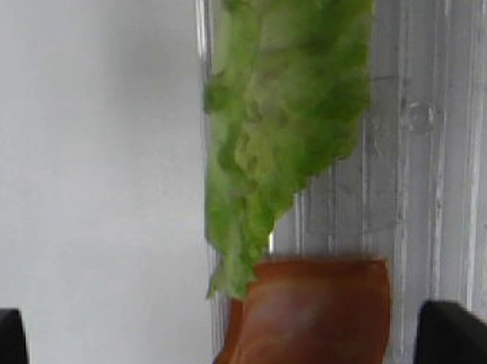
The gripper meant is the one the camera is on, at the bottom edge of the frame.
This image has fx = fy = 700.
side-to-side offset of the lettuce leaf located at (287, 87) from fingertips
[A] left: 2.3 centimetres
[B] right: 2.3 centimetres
B
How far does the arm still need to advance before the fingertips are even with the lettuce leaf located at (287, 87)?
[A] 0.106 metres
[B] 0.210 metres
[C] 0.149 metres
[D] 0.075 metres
A
